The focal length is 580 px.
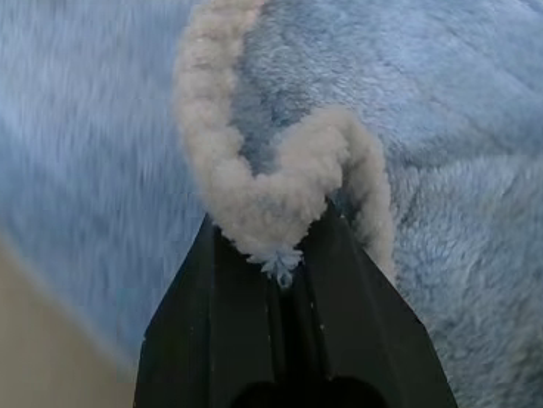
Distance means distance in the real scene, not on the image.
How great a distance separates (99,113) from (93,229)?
0.023 metres

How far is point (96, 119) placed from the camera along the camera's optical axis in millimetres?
107

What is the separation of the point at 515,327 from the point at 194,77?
2.42 inches

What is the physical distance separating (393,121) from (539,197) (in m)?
0.025

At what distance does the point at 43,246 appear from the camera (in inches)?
3.98

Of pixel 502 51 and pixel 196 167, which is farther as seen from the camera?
pixel 502 51

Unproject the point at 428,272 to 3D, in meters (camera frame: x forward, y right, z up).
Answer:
(0.092, 0.023, -0.010)

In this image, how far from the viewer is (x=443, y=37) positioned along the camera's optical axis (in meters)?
0.108

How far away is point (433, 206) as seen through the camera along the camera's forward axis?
0.095 meters

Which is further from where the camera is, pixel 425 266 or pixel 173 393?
pixel 425 266

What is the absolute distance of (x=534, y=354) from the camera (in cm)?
8.7

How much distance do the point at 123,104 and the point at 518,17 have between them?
0.246ft

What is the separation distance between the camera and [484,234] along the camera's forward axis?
94 mm

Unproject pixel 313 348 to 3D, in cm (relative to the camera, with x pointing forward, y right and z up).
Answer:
(6.4, 0.4, -1.5)

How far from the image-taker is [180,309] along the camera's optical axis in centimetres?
6.5

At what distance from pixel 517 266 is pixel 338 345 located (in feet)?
0.138

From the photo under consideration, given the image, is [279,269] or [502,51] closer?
[279,269]

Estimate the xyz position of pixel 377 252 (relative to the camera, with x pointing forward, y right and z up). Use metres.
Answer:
(0.087, 0.015, -0.007)

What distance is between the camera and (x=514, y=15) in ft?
0.363

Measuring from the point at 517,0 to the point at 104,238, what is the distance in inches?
3.45

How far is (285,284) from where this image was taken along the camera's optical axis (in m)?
0.069
